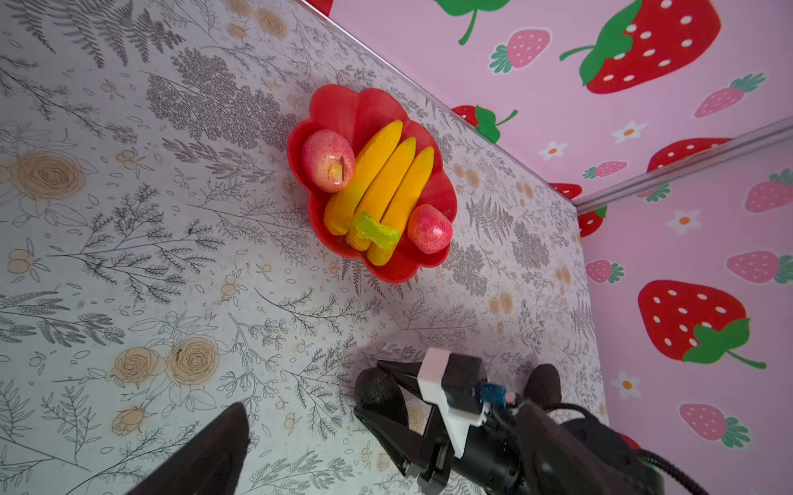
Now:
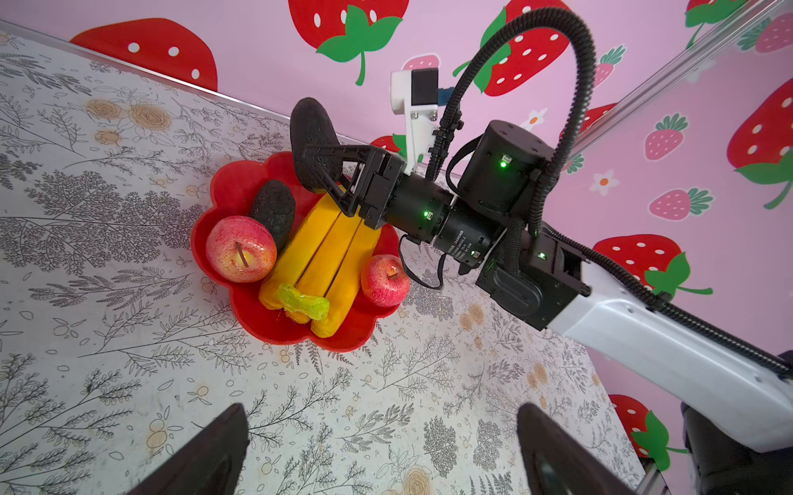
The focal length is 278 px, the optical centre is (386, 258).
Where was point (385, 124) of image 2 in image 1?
[471, 90]
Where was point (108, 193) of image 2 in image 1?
[228, 80]
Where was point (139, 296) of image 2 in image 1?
[236, 174]
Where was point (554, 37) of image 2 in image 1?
[686, 43]
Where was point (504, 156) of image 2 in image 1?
moved
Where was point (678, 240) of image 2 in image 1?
[747, 305]
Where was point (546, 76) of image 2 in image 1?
[661, 87]
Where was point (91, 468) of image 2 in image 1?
[181, 289]
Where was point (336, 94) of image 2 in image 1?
[436, 47]
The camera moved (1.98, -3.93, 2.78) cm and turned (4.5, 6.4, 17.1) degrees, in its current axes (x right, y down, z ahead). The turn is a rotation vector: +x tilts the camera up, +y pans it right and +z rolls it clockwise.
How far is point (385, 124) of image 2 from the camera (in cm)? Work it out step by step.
Match in image 1: (471, 90)
Lens distortion: small, but non-square pixels can throw off triangulation
Depth ≈ 57.6 cm
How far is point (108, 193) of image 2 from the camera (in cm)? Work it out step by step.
Match in image 1: (228, 80)
Lens distortion: small, but non-square pixels can throw off triangulation
Depth ≈ 28.7 cm
